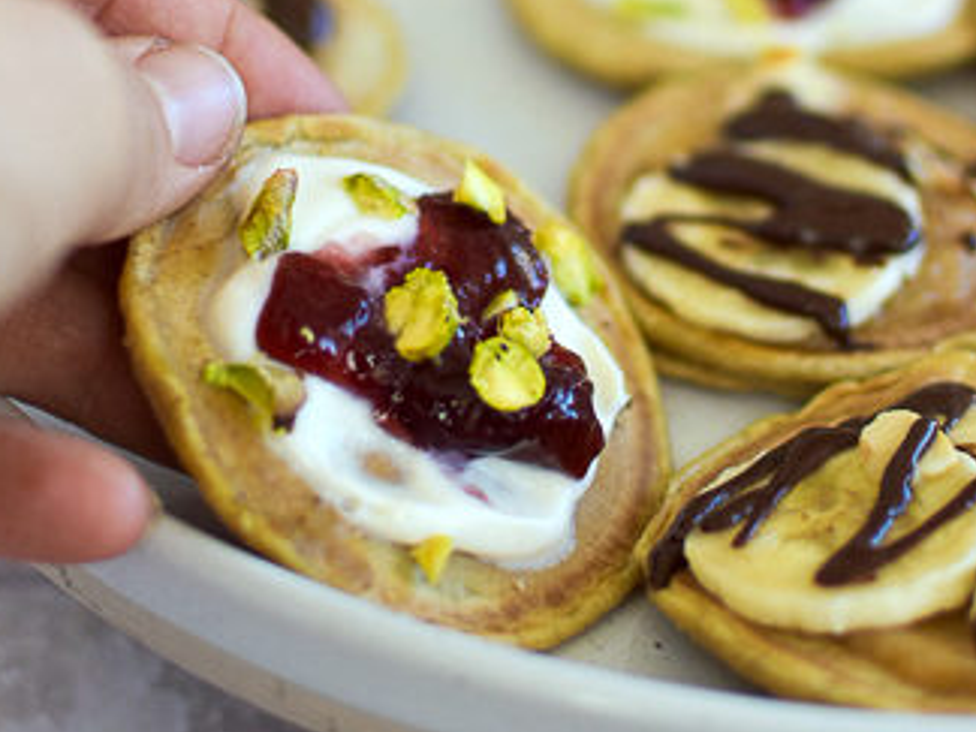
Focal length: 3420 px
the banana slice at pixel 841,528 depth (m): 0.349
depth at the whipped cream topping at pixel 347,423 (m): 0.351
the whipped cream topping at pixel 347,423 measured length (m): 0.050
